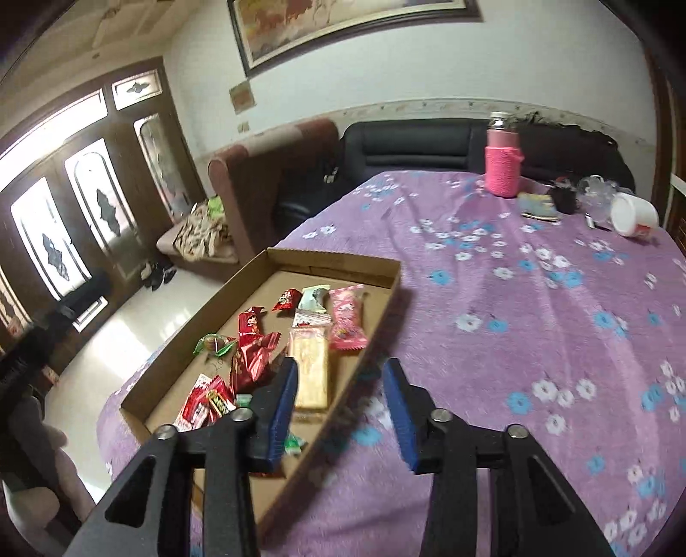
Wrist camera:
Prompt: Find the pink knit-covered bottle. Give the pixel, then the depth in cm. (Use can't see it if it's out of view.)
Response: (501, 169), 43 centimeters

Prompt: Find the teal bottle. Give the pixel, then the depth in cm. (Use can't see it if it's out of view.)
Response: can't see it

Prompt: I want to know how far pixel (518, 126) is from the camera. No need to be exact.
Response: 97 centimeters.

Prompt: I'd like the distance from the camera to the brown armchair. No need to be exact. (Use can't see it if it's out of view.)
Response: 125 centimeters.

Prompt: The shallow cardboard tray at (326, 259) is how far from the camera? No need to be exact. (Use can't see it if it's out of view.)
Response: 34 centimeters.

